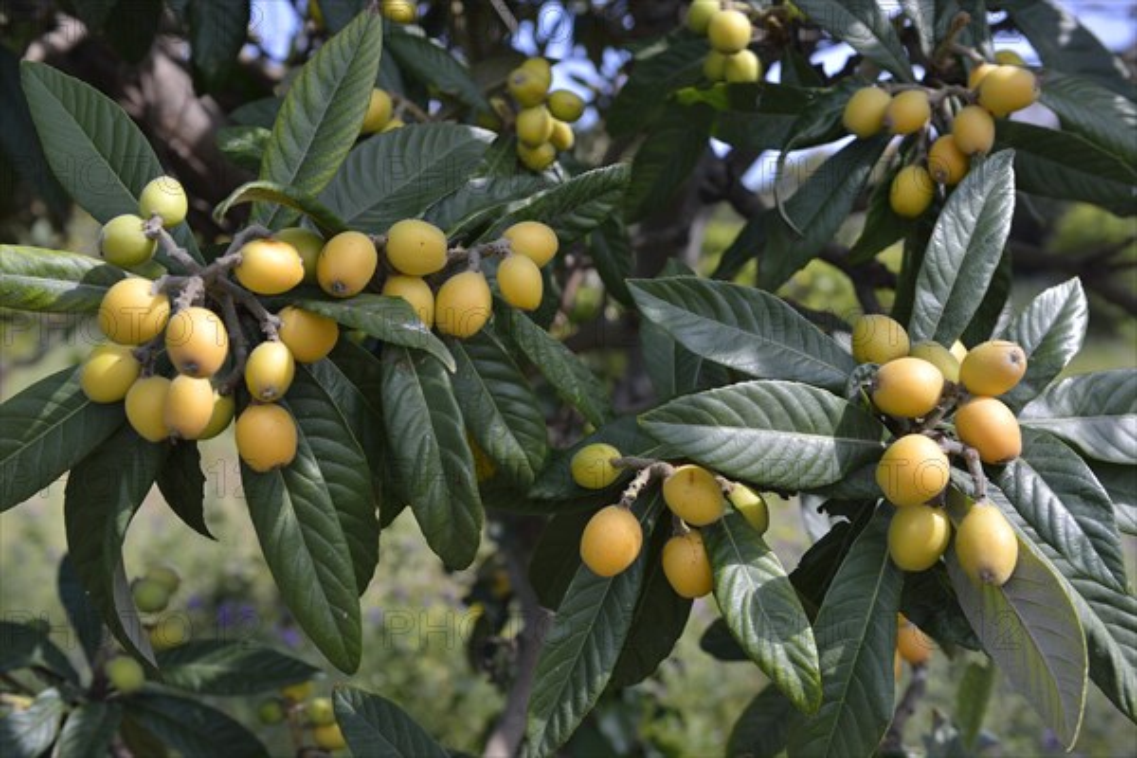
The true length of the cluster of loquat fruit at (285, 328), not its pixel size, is 23 centimetres.
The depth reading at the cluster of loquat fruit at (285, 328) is 83 centimetres.
